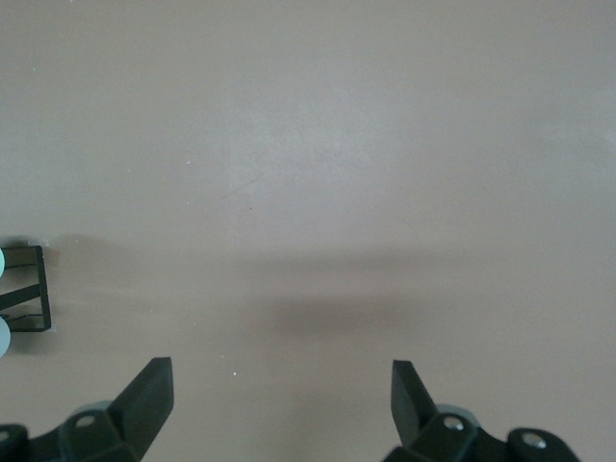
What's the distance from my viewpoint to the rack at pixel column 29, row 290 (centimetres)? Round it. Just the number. 54
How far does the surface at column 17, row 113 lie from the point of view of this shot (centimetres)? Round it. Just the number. 54
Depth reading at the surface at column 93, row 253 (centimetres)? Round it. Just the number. 56
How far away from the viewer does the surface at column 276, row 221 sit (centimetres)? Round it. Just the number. 55
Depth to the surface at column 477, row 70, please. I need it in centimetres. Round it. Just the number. 52
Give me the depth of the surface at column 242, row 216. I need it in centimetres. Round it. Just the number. 55
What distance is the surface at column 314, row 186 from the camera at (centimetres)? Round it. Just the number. 55
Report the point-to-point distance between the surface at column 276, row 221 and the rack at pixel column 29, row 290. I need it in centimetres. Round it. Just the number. 37
